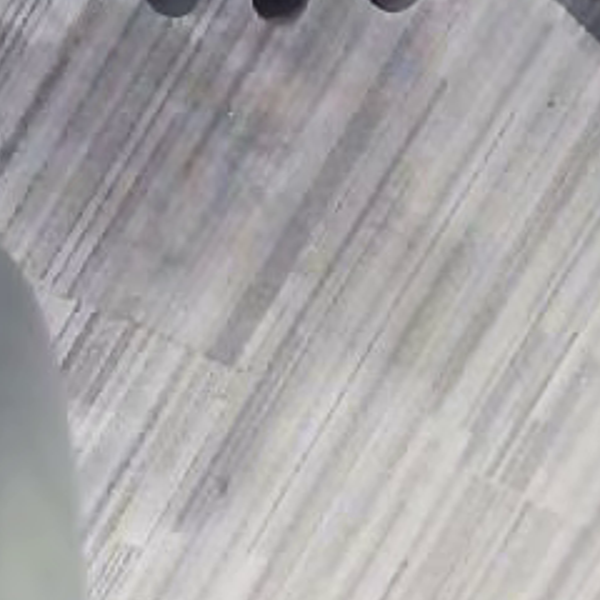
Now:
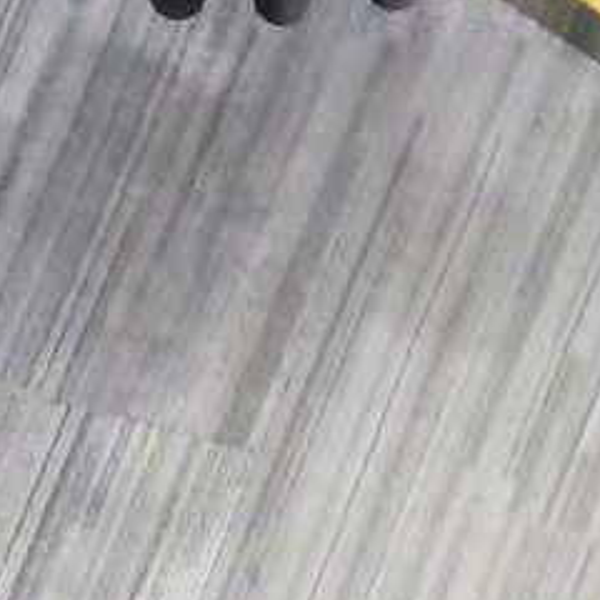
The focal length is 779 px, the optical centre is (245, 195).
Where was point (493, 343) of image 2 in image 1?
[473, 305]
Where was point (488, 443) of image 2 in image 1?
[453, 396]
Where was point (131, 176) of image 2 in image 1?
[170, 93]
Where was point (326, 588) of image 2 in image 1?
[286, 506]
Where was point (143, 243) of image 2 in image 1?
[172, 160]
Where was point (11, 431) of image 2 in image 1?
hidden
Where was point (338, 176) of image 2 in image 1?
[361, 125]
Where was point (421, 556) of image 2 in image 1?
[375, 490]
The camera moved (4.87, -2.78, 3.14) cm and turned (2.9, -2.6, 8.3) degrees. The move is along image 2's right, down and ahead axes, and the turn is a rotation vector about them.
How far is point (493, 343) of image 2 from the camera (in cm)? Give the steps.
Match in image 1: (473, 305)
Lens distortion: small
With the camera's turn undone = (473, 305) rotated by (-2.9, 2.6, -8.3) degrees = (530, 310)
Parallax in x = 530 - 493 = 37 px
Pixels from centre = 530 - 245 = 285 px
Depth = (focal length * move right - pixels from centre * move ahead) / parallax = (779 * 4.87 - 285 * 3.14) / 37 = (3793.73 - 894.9) / 37 = 2898.83 / 37 = 78.3 cm
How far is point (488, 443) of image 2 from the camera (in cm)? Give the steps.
Match in image 1: (453, 396)
Lens distortion: small
With the camera's turn undone = (453, 396) rotated by (-2.9, 2.6, -8.3) degrees = (525, 406)
Parallax in x = 525 - 488 = 37 px
Pixels from centre = 525 - 245 = 280 px
Depth = (focal length * move right - pixels from centre * move ahead) / parallax = (779 * 4.87 - 280 * 3.14) / 37 = (3793.73 - 879.2) / 37 = 2914.53 / 37 = 78.8 cm
